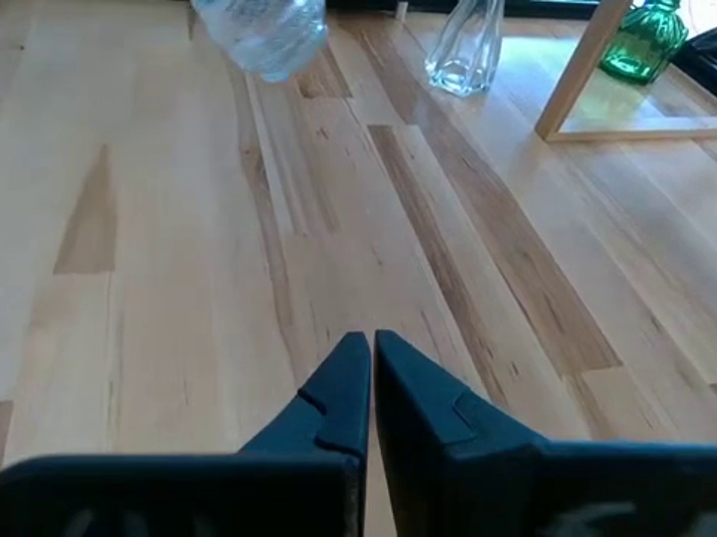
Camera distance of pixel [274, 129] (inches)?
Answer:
Approx. 14.4 inches.
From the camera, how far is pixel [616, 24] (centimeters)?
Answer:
Approx. 35.2 centimeters.
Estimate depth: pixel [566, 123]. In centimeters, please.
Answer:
Approx. 43.5 centimeters.
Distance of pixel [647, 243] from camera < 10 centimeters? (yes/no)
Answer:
No.
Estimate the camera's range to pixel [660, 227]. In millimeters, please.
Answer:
Approx. 371 millimeters.
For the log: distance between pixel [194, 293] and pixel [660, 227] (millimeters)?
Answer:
Approx. 334 millimeters.
